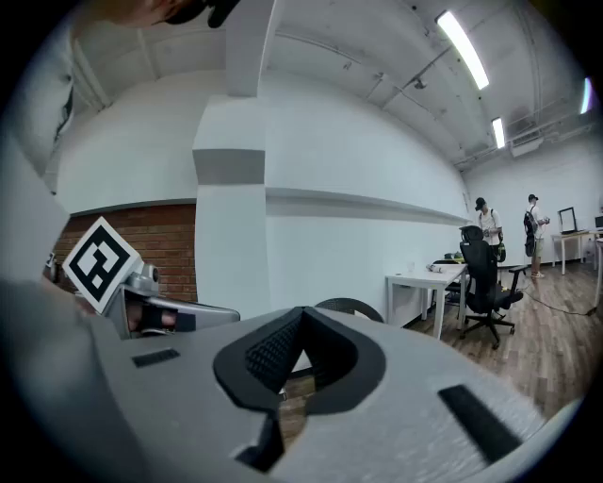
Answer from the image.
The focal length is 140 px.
Question: What's the depth to pixel (278,211)? (in millimetres)
Answer: approximately 1075 mm

Question: What's the depth to pixel (186,209)? (in millimetres)
Answer: approximately 864 mm

Question: What's the depth to pixel (279,211)? (in millimetres)
Answer: approximately 1078 mm

Question: What's the depth to pixel (348,190)? (in millimetres)
Answer: approximately 1105 mm

Question: What's the depth to pixel (413,209)? (in millimetres)
Answer: approximately 1574 mm

Question: What's the depth to pixel (306,127)? (in millimetres)
Answer: approximately 1082 mm

Question: Distance of pixel (406,294) from the lens? (in millimetres)
Answer: approximately 1406 mm

Question: how far is it pixel (406,294) to pixel (348,190)
(in millimetres)
Answer: approximately 1399 mm

